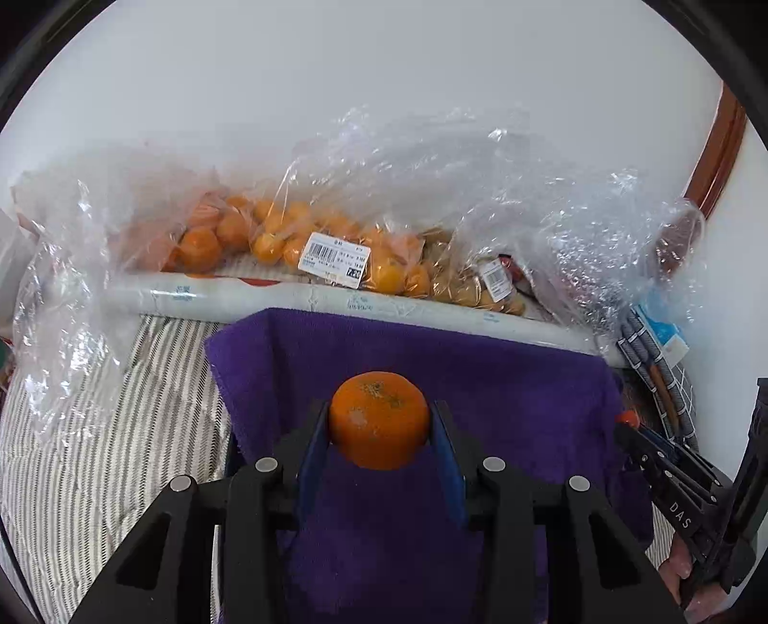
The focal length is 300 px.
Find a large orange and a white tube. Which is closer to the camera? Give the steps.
Large orange: at (377, 414), depth ≈ 10.1 cm
White tube: at (220, 300), depth ≈ 18.4 cm
Depths: 10.1 < 18.4
Closer to the camera: large orange
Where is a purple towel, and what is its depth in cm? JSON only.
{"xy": [379, 551], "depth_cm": 13.4}
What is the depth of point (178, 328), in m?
0.19
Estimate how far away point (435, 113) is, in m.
0.23
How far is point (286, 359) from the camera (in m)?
0.18
